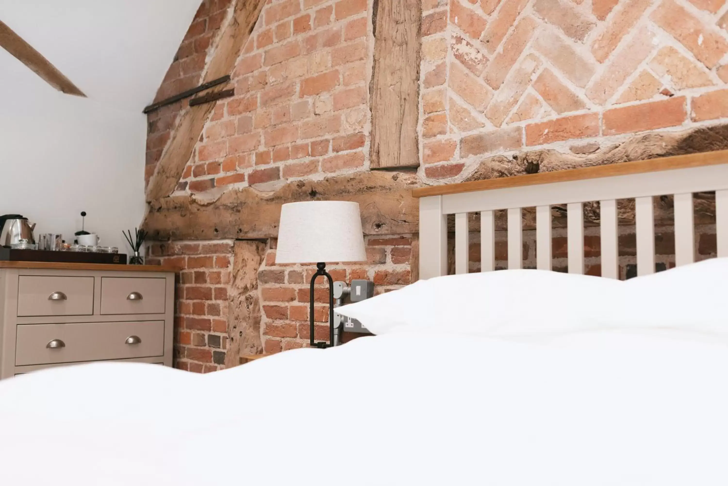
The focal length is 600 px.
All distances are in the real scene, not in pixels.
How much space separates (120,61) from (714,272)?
319cm

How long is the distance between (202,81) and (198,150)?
386 millimetres

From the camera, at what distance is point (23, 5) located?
296 cm

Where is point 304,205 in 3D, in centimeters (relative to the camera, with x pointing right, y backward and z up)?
(-20, -205, 13)

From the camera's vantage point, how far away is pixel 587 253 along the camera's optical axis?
6.13ft

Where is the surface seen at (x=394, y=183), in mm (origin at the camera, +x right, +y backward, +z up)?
(119, -2332, 231)

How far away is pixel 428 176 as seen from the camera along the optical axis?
2.24m

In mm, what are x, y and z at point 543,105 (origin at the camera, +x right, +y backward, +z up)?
(594, -1972, 454)

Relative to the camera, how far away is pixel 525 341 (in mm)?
939

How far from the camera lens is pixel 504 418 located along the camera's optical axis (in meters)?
0.59

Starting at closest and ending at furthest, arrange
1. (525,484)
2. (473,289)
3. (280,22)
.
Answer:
(525,484) → (473,289) → (280,22)

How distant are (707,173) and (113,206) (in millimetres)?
3030

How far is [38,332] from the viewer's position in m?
2.73

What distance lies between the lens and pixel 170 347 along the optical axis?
3.19 m

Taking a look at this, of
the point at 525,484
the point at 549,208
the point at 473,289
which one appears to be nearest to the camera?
the point at 525,484

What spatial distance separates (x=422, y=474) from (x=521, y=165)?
1.62m

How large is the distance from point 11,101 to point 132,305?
125 centimetres

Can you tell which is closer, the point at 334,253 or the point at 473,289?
the point at 473,289

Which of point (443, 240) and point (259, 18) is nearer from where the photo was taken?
point (443, 240)

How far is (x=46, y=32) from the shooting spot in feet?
10.1

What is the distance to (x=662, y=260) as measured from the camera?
1.72 metres

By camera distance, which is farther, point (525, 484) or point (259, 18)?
point (259, 18)

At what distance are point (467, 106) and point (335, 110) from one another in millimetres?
651
